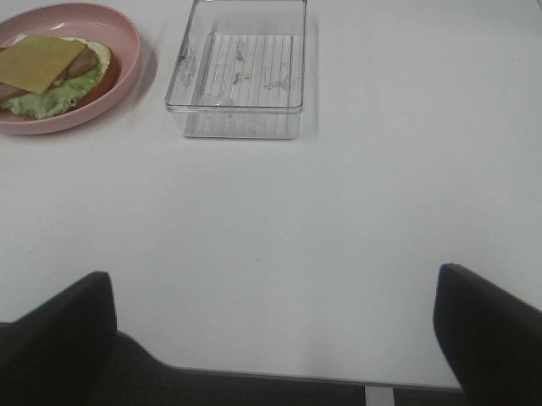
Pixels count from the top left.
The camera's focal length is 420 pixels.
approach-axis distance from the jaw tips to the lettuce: 345 millimetres
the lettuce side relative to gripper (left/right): left
